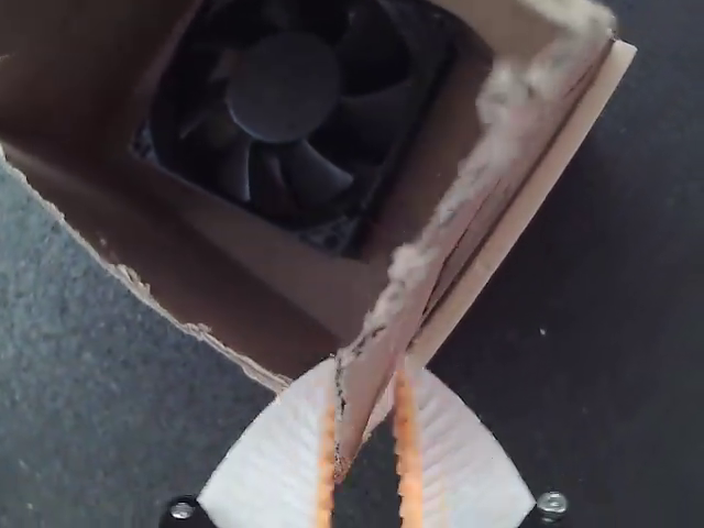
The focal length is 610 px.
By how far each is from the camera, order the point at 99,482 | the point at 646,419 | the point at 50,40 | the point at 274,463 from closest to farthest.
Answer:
the point at 274,463
the point at 50,40
the point at 646,419
the point at 99,482

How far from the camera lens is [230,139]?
20.0cm

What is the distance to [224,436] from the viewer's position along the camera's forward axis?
0.243 meters

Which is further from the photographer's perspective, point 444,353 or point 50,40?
point 444,353

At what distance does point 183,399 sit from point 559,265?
163 millimetres

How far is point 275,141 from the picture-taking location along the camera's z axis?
0.621ft

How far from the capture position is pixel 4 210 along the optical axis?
262mm

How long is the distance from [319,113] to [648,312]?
0.145 m

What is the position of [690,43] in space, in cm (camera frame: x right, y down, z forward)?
(14.4, -10.2, 20.6)

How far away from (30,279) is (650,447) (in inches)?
11.61

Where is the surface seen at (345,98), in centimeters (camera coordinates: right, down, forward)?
(-0.5, -5.8, 19.0)

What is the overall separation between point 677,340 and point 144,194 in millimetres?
227

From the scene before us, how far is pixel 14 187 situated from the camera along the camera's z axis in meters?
0.260

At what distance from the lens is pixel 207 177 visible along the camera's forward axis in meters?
0.204

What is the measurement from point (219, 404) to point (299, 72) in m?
0.138

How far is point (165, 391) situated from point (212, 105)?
0.123 metres

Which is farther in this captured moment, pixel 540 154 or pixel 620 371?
pixel 620 371

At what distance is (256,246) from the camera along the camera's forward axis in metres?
0.235

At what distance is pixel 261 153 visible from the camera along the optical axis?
19.8 cm

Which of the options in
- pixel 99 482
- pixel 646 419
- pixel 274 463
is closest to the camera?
pixel 274 463

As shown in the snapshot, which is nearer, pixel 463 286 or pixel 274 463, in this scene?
pixel 274 463

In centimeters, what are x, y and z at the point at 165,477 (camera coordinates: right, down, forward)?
(-8.8, 9.1, 24.8)

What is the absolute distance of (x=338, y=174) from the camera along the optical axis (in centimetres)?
19.8
